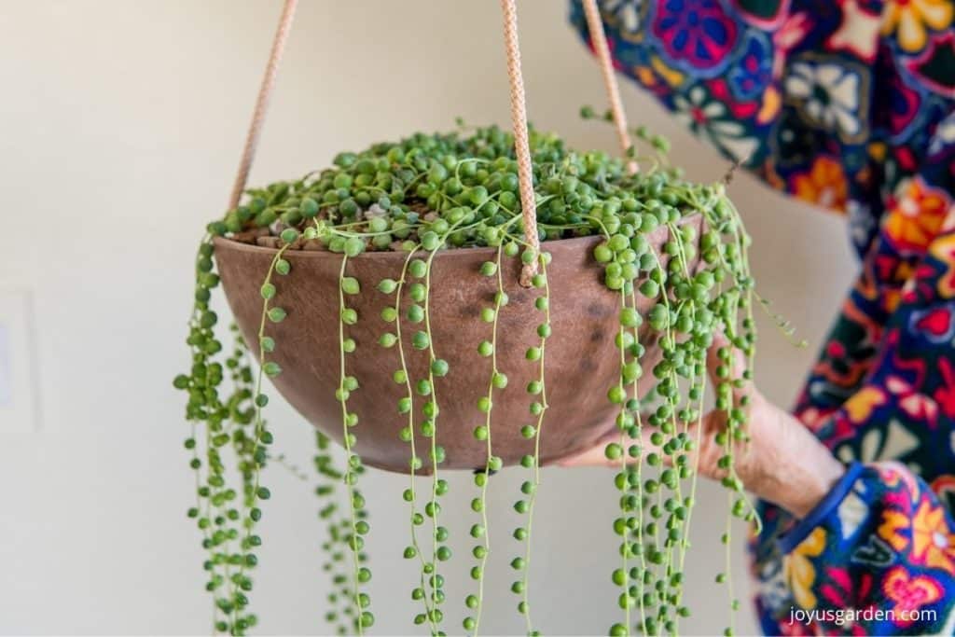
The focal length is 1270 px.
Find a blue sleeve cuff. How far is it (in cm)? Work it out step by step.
Position in the image: (821, 510)
Opposite edges: (782, 552), (863, 465)
Size in the image = √((863 - 782)² + (552 - 465)²) = 119 px
Physical size ≈ 8.0 cm
Distance = focal length · physical size / size in the image = 1270 · 8.0 / 119 = 85.4 cm
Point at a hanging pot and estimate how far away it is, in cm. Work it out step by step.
Position in the image: (451, 341)
Opposite edges: (238, 322), (650, 367)
Size in the image = √((650 - 238)² + (367 - 322)²) = 414 px
Physical size ≈ 22.0 cm
Distance = focal length · physical size / size in the image = 1270 · 22.0 / 414 = 67.5 cm
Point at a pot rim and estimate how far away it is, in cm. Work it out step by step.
Position in the image: (403, 256)
Opposite edges: (215, 244), (701, 214)
Size in the image = √((701 - 215)² + (244 - 214)²) = 487 px
Physical size ≈ 26.6 cm
Distance = focal length · physical size / size in the image = 1270 · 26.6 / 487 = 69.4 cm
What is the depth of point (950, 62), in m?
0.902
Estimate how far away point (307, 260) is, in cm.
65.7
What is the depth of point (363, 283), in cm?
65.1
